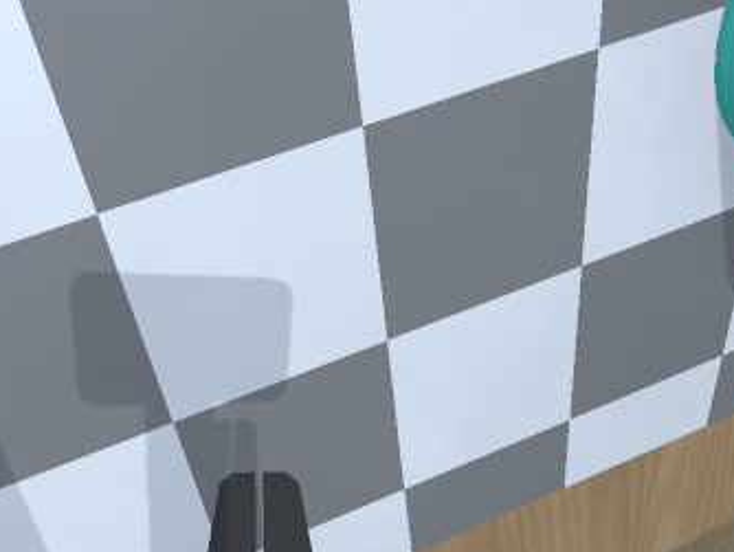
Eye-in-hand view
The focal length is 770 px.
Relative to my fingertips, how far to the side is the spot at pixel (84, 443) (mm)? Should be 41 mm to the left.
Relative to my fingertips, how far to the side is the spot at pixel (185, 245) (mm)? Should be 15 mm to the left.
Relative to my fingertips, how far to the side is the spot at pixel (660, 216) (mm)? Should be 107 mm to the right.
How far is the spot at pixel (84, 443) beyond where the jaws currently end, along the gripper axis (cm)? About 4.5 cm along the axis.
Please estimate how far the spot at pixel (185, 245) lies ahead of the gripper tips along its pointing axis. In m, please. Something like 0.065 m.
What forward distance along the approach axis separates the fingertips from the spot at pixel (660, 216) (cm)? Around 10.1 cm to go.
